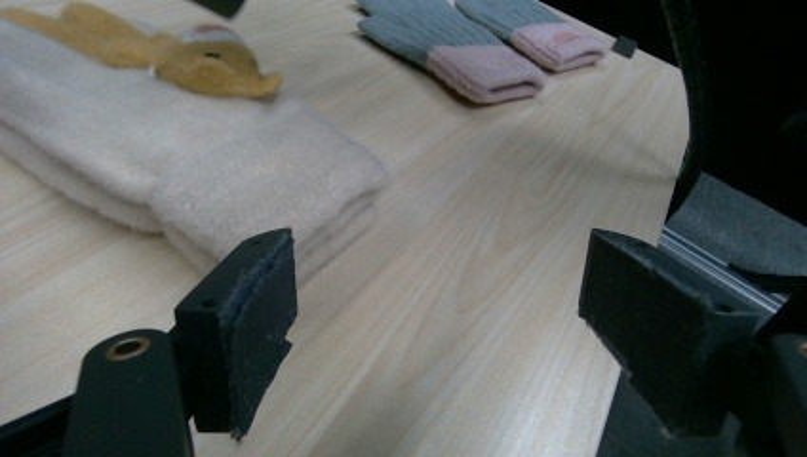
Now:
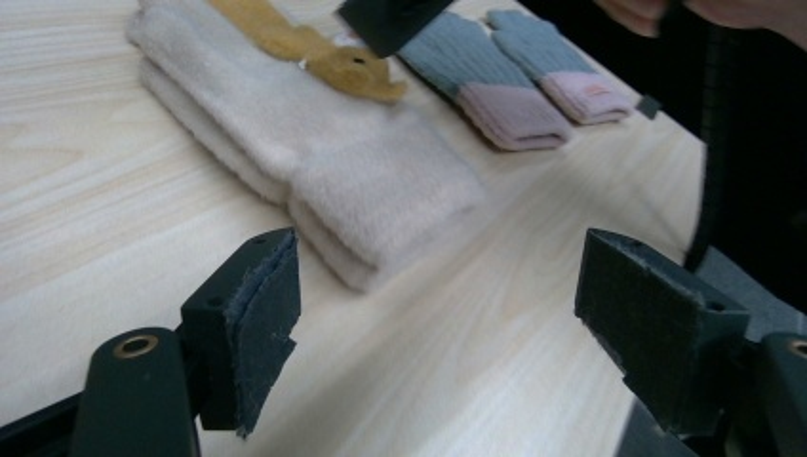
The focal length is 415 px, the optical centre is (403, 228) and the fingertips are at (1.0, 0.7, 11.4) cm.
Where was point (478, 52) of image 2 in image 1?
[443, 20]
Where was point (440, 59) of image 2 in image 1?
[406, 32]
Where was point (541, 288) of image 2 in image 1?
[533, 221]
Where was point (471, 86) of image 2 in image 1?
[437, 50]
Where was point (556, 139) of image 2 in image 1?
[531, 87]
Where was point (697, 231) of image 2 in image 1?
[687, 155]
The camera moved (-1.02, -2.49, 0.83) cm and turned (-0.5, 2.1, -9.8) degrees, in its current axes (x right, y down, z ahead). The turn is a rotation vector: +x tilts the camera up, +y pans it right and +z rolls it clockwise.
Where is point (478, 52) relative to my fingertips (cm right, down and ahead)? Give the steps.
Same point in image 1: (443, 20)
Lens distortion: small
Without the rotation = (443, 20) rotated by (0.5, -2.1, 9.8) degrees = (463, 25)
Parallax in y = 25 − 52 = -27 px
Pixels from centre = 25 − 228 = -203 px
Depth = (focal length × move down − pixels from centre × move ahead) ÷ parallax = (415 × (-2.49) − (-203) × 0.83) ÷ (-27) = (-1033.35 − (-168.49)) ÷ (-27) = -864.86 ÷ (-27) = 32.0 cm
Right of the camera ≈ 5.8 cm
Down from the camera ≈ -13.7 cm
Offset = (right, down, depth) − fingertips = (5.8, -13.7, 32.0) − (1.0, 0.7, 11.4) = (4.8, -14.4, 20.6) cm
Between the fingers? no
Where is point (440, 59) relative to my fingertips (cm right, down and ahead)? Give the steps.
Same point in image 1: (406, 32)
Lens distortion: small
Without the rotation = (406, 32) rotated by (0.5, -2.1, 9.8) degrees = (425, 30)
Parallax in y = 30 − 59 = -29 px
Pixels from centre = 30 − 228 = -198 px
Depth = (focal length × move down − pixels from centre × move ahead) ÷ parallax = (415 × (-2.49) − (-198) × 0.83) ÷ (-29) = (-1033.35 − (-164.34)) ÷ (-29) = -869.01 ÷ (-29) = 30.0 cm
Right of the camera = (x − centre x) × depth ÷ focal length = (440 − 403) × 30.0 ÷ 415 = 2.7 cm
Down from the camera = (y − centre y) × depth ÷ focal length = (59 − 228) × 30.0 ÷ 415 = -12.2 cm
Offset = (right, down, depth) − fingertips = (2.7, -12.2, 30.0) − (1.0, 0.7, 11.4) = (1.7, -12.9, 18.6) cm
Between the fingers? no
